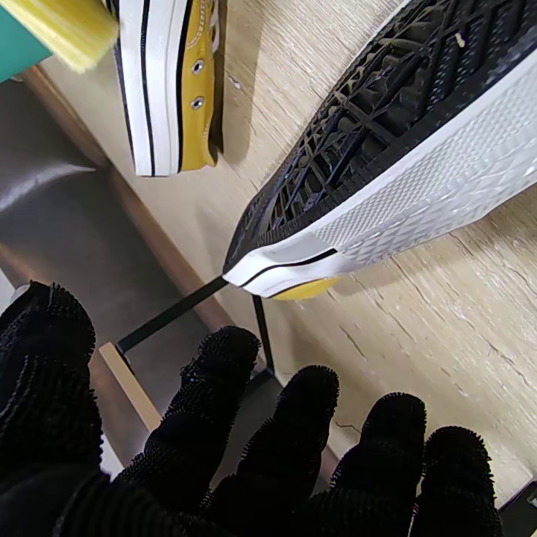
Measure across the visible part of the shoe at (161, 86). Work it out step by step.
Physical size ≈ 5.6 cm
Edge pixels: (120, 88), (213, 84)
Size in pixels = √((213 − 120)² + (88 − 84)²) = 93 px
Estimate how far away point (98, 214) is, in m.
0.601
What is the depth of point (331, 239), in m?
0.123
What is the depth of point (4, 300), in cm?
54.6
